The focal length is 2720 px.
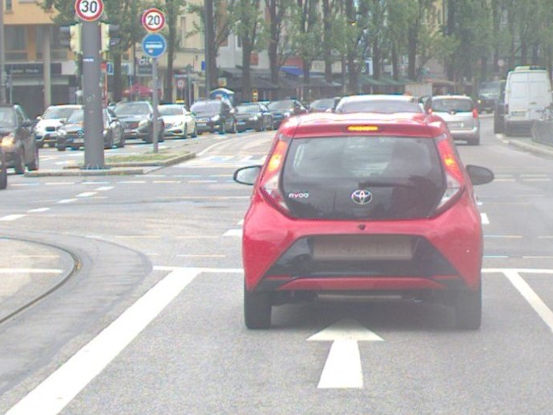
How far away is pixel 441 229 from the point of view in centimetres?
1742

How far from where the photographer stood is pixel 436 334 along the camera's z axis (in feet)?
59.0

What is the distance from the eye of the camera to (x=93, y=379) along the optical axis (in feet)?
48.9

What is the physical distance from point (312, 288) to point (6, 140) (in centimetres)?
3433

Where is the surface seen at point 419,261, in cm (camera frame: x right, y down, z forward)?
(91, 34, 1744)

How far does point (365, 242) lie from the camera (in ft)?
57.3

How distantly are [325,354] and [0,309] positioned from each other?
164 inches

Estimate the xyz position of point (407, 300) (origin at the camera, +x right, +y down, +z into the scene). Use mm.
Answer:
(849, 605, 17722)

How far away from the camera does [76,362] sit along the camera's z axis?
1570 cm

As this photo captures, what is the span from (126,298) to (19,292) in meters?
1.34

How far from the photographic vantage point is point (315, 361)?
52.6ft

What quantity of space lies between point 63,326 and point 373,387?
14.0 ft

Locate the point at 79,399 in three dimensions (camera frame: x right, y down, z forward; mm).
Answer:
(-1004, 969, 13942)

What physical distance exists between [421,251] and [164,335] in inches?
70.2

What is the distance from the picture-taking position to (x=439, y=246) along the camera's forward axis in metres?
17.4

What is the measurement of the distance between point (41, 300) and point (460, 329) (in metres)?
4.08

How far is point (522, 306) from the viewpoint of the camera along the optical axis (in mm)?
20213

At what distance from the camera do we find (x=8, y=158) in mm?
51167
